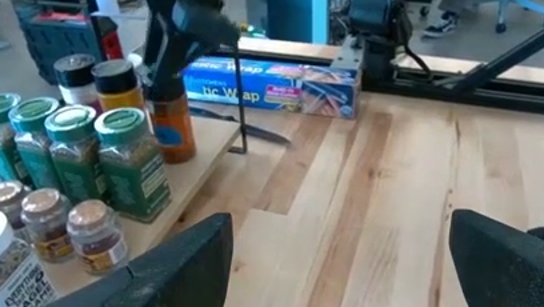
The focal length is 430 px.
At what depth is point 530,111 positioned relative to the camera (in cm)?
67.3

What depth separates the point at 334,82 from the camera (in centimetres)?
65.5

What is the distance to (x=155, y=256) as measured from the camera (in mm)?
79

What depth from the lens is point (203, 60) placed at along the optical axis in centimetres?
73.4

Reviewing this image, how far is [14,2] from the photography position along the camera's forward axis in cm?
363.5

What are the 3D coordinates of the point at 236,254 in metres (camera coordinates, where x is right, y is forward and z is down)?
(-0.037, 0.458, 0.106)

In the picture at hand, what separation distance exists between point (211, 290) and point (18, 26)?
4374 millimetres

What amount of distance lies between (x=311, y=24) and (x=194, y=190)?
8.111ft

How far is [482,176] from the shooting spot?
1.786ft

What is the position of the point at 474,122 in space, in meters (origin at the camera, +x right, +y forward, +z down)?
(0.315, 0.654, -0.049)

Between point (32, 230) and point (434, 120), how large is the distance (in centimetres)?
55.1

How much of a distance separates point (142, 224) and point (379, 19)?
45.1cm

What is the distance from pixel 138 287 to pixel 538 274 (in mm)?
65

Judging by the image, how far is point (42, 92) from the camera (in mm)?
2740

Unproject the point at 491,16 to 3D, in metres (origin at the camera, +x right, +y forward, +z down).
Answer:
(1.932, 3.680, -1.204)

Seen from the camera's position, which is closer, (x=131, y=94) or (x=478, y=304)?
(x=478, y=304)

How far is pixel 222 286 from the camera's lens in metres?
0.097

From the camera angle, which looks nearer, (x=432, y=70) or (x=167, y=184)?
(x=167, y=184)

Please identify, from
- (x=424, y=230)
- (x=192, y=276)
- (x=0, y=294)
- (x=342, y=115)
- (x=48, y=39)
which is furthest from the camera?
(x=48, y=39)

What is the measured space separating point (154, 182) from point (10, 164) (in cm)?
15.0

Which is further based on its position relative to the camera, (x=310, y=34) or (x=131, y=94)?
(x=310, y=34)

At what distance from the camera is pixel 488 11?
3779 millimetres

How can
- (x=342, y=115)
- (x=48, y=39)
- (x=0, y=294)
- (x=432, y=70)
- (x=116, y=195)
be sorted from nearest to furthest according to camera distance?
(x=0, y=294)
(x=116, y=195)
(x=342, y=115)
(x=432, y=70)
(x=48, y=39)
